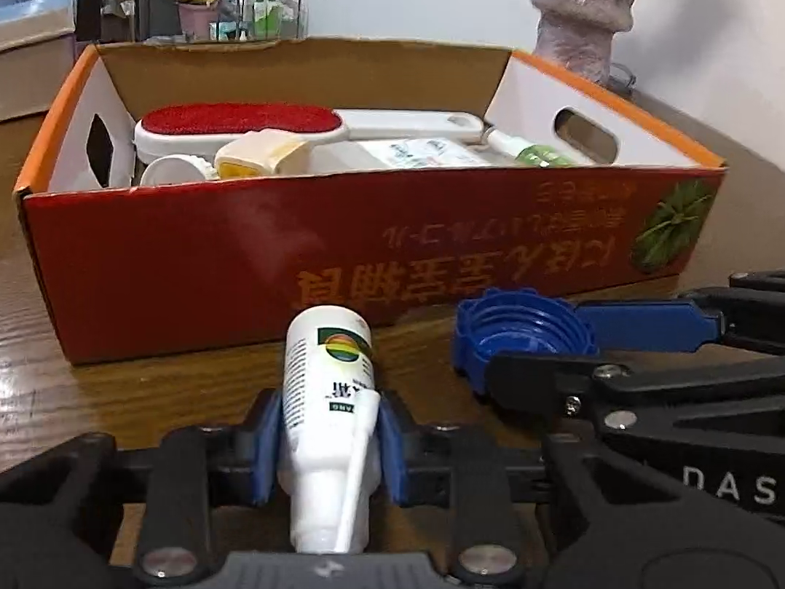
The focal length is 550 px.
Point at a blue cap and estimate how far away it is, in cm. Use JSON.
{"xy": [505, 321], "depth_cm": 19.0}
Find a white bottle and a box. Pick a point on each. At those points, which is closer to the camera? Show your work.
White bottle: pixel (331, 400), depth ≈ 13.8 cm
Box: pixel (141, 271), depth ≈ 16.5 cm
Compare the depths: 13.8 < 16.5
Closer: white bottle
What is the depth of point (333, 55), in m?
0.366
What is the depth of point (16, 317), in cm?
20.1
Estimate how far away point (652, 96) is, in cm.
69.9
